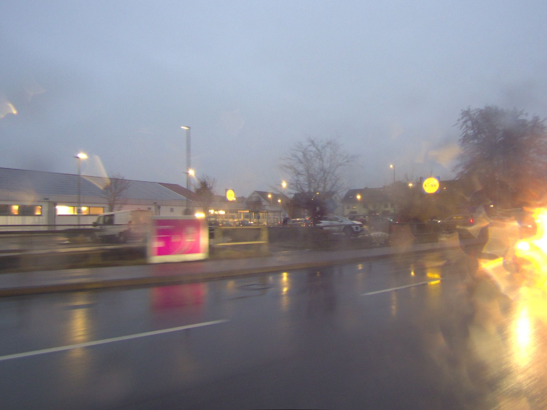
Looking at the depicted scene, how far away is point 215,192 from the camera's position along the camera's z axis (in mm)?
36116

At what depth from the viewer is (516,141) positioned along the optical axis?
4331cm

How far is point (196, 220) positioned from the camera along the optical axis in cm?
1128

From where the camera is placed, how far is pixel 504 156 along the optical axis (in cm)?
4381

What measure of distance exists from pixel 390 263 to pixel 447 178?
3891cm

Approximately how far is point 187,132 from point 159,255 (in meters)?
9.40

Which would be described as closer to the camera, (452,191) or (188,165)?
(188,165)

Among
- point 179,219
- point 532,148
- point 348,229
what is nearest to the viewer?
point 179,219

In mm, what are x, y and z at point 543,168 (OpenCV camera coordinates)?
(36836, -4843, 43869)

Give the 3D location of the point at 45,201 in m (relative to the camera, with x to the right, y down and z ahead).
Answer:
(-22.89, -0.36, 35.37)

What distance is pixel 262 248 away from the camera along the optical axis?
12.4 meters

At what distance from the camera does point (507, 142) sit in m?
41.5

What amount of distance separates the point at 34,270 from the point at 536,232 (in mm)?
12754

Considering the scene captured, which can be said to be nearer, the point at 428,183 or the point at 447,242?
the point at 447,242

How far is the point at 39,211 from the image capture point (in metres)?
34.9

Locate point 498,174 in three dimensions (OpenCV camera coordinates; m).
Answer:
(34.48, -4.52, 49.73)

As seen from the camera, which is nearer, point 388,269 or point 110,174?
point 388,269

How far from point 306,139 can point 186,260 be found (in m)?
14.6

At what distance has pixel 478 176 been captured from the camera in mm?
43479

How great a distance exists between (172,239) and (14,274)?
12.9 ft

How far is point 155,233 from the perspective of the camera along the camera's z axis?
10647mm

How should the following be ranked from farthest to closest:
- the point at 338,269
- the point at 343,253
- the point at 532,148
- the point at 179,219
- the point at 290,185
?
the point at 532,148, the point at 290,185, the point at 338,269, the point at 343,253, the point at 179,219

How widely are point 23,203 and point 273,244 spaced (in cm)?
2986
